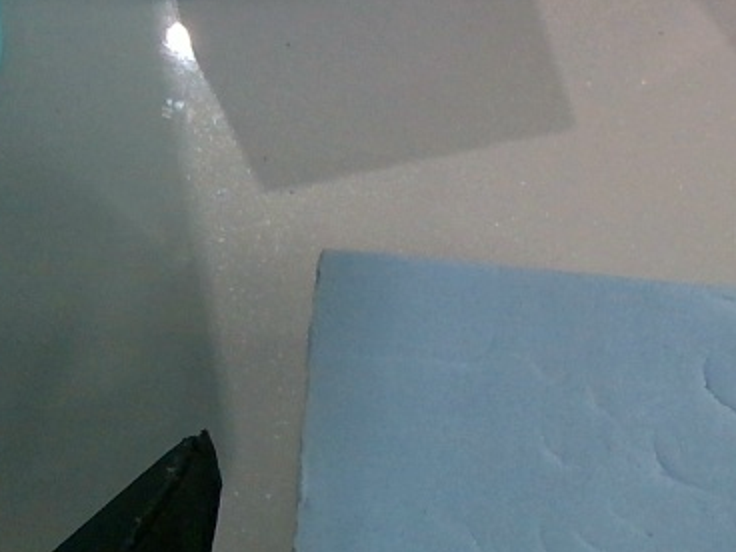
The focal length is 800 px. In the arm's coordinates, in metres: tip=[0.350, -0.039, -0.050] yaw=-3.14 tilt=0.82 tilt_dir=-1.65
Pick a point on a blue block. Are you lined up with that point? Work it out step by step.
Blue block: pixel (599, 511)
Spot straight below the gripper: (519, 423)
Error right in the picture ≈ 0.002 m
Error up in the picture ≈ -0.010 m
Picture right, in the arm's axes = (cos(yaw), sin(yaw)) = (cos(-3.14), sin(-3.14)) = (-1.000, -0.002)
Picture up, in the arm's axes = (-sin(yaw), cos(yaw)) = (0.002, -1.000)
Move = error right · picture right + error up · picture up = 0.002 · (-1.000, -0.002) + (-0.010) · (0.002, -1.000) = (-0.002, 0.010) m
New position = tip + move = (0.350, -0.039) + (-0.002, 0.010) = (0.348, -0.029) m
Distance to move = √((-0.002)² + 0.010²) = 0.010 m
Lined up (within 0.02 m)? 0.010 < 0.02, so yes
